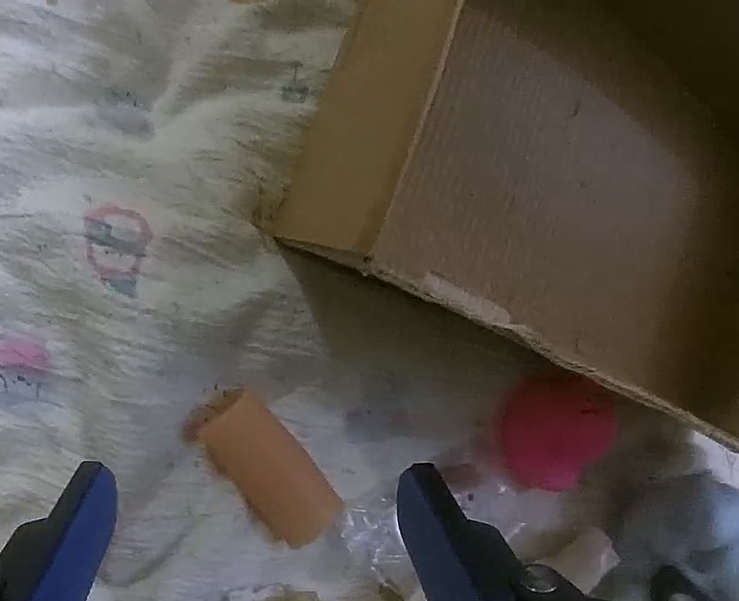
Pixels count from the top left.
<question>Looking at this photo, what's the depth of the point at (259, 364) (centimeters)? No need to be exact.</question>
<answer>17 cm.</answer>
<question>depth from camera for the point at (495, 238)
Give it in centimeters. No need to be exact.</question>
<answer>22 cm.</answer>
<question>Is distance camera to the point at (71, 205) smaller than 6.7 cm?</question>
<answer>No.</answer>
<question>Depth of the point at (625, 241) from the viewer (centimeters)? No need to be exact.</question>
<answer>25 cm.</answer>
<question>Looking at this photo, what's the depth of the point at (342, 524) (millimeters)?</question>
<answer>175 mm.</answer>
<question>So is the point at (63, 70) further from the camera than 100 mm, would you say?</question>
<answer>Yes.</answer>
